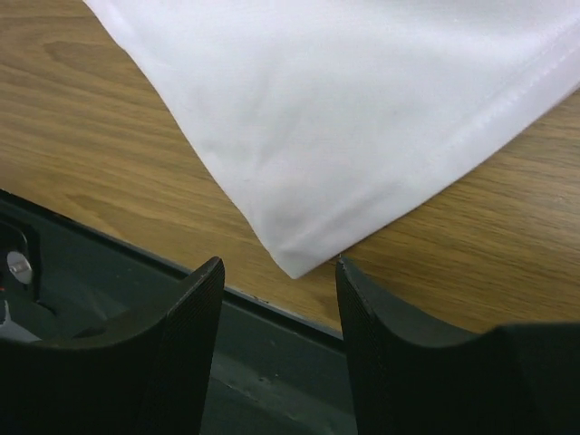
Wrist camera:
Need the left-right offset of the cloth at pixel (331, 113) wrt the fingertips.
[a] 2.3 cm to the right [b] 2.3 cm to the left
a
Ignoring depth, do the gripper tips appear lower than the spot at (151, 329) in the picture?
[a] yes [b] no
b
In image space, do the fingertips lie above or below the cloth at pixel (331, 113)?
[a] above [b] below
b
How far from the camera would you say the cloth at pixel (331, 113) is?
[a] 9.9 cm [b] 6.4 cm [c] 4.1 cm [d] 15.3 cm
d
